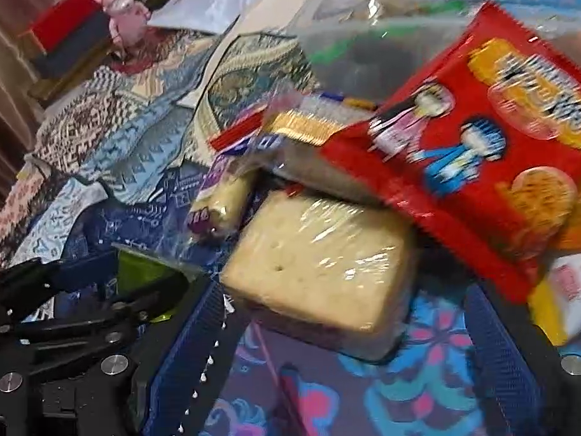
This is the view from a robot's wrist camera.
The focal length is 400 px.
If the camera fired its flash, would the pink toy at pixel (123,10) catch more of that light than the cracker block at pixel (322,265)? no
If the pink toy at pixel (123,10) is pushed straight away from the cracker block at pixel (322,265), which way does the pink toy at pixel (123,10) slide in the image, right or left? left
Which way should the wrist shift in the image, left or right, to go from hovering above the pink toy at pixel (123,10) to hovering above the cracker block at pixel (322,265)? right
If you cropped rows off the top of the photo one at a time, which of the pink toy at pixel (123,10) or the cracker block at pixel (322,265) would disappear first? the pink toy
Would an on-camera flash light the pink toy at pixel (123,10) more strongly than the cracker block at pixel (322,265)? no
